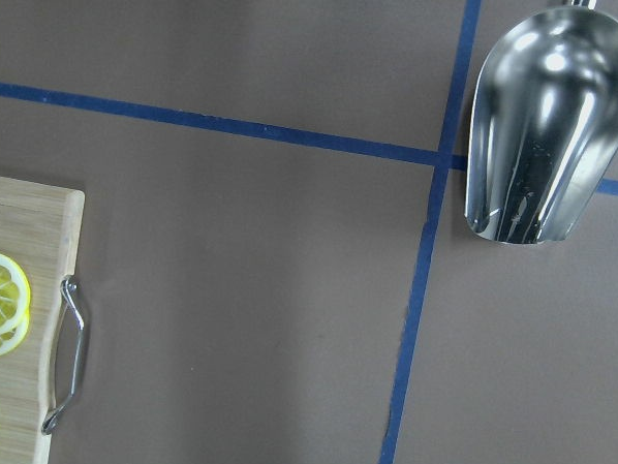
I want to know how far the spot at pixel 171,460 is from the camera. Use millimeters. Roughly 358 millimeters from the viewpoint.
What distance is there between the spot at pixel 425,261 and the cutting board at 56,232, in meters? About 0.258 meters, straight-line.
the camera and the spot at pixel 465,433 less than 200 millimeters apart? No.
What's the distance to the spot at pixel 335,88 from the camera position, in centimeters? Maybe 33.0 centimeters.
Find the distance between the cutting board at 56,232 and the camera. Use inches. 13.2 inches or so.
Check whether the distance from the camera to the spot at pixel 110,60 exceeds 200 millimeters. Yes.
